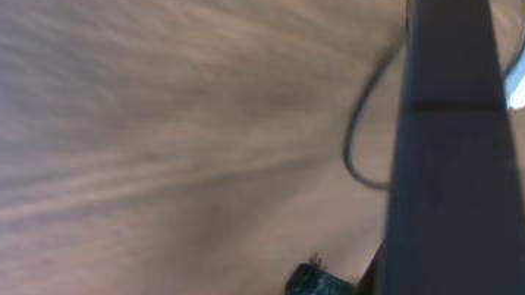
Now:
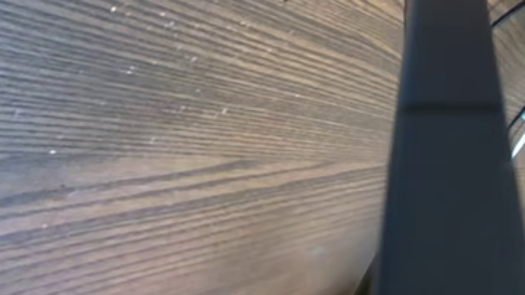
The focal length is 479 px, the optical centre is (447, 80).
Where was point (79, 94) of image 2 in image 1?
out of view
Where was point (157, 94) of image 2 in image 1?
[3, 82]
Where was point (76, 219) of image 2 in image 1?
out of view
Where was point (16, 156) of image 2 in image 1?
out of view
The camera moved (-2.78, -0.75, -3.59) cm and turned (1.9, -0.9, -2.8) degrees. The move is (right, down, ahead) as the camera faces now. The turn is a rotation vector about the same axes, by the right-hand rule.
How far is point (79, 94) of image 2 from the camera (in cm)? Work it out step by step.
Match in image 1: out of view, so can't triangulate
Depth by eye ≈ 17.9 cm
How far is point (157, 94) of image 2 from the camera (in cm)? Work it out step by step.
Match in image 1: (3, 82)
Lens distortion: too large to triangulate
Depth by eye ≈ 20.3 cm
